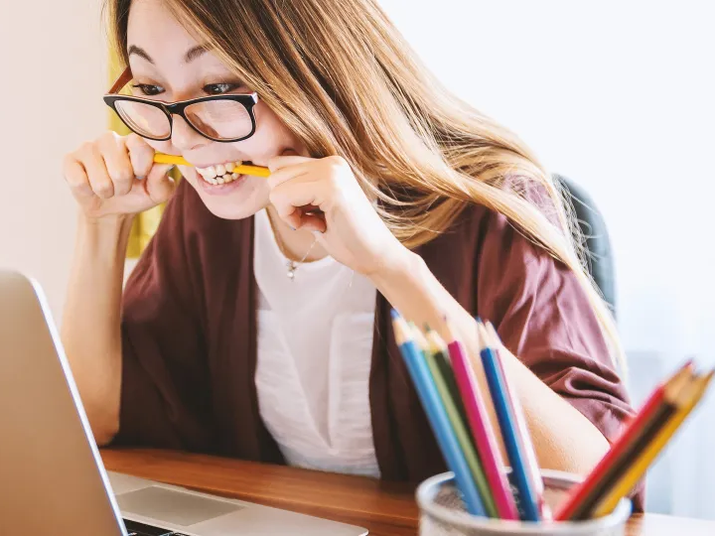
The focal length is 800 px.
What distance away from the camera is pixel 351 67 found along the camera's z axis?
0.94 m

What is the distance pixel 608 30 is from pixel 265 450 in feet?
3.71

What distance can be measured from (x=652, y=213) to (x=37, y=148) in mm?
1796

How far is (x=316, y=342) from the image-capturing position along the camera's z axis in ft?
3.73

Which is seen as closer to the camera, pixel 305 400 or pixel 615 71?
pixel 305 400

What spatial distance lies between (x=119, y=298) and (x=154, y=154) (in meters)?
0.23

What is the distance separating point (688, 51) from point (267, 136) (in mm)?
1059

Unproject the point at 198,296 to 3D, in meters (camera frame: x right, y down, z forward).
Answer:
(-0.25, 0.04, 1.25)

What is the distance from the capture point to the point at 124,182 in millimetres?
1082

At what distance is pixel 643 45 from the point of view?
5.38 ft

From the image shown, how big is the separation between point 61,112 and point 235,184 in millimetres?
1657

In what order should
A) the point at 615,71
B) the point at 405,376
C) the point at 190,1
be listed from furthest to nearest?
1. the point at 615,71
2. the point at 405,376
3. the point at 190,1

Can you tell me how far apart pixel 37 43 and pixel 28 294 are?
218cm

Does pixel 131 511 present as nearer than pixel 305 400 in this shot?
Yes

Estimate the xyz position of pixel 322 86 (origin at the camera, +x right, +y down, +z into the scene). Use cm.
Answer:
(-4, -21, 94)

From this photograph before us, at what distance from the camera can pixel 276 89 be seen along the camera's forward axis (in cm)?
90

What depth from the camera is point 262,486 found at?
823 millimetres

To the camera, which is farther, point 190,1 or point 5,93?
point 5,93

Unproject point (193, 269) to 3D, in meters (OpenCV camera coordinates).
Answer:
(-0.25, 0.00, 1.25)

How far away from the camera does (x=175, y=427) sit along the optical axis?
1.18m

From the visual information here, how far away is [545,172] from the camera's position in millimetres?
1053

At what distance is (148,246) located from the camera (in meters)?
1.32

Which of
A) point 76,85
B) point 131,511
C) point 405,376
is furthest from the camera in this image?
point 76,85
